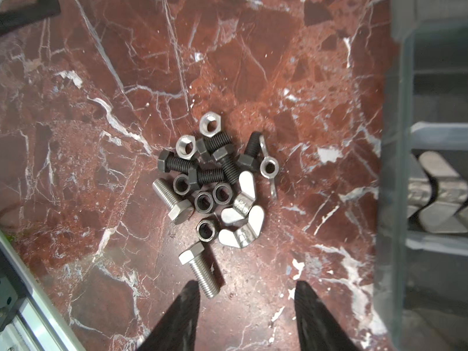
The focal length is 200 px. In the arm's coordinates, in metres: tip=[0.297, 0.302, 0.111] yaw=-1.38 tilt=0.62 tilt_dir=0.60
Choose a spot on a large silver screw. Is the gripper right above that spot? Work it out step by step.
Large silver screw: pixel (192, 256)
Going straight down, the gripper lands at: (271, 242)
Gap right in the image ~ -0.071 m
Gap up in the image ~ -0.011 m
Image right, in the arm's axes = (cos(yaw), sin(yaw)) = (cos(-1.38), sin(-1.38)) = (0.190, -0.982)
Image up, in the arm's axes = (-sin(yaw), cos(yaw)) = (0.982, 0.190)
Move = gap right * image right + gap up * image up = -0.071 * (0.190, -0.982) + (-0.011) * (0.982, 0.190) = (-0.024, 0.068) m
Target = tip + move = (0.297, 0.302) + (-0.024, 0.068) = (0.273, 0.370) m
Distance to move = sqrt((-0.024)**2 + 0.068**2) = 0.072 m
Lined up (within 0.02 m)? 0.072 >= 0.02, so no
